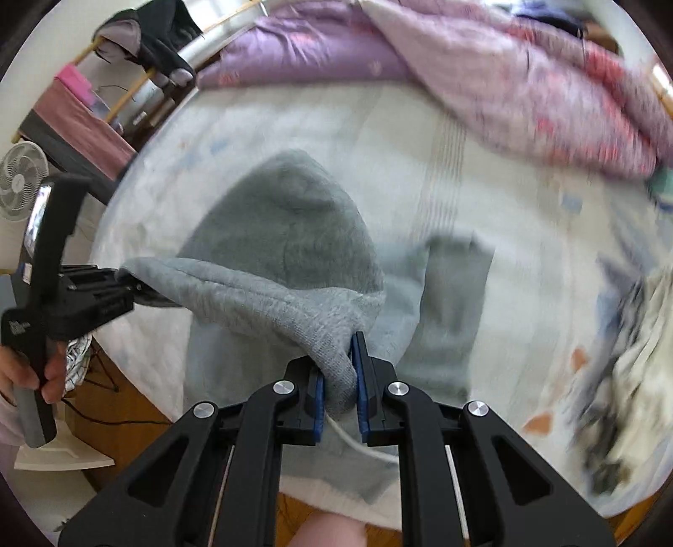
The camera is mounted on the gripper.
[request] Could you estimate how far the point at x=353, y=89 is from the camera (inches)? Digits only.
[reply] 21.7
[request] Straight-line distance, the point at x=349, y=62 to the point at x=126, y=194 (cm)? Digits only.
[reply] 74.6
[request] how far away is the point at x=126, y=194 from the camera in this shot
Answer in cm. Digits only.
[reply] 59.2
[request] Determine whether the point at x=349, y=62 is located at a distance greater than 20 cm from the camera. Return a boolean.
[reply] True
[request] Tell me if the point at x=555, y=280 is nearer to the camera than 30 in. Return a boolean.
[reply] True
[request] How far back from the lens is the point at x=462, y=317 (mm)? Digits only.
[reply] 329
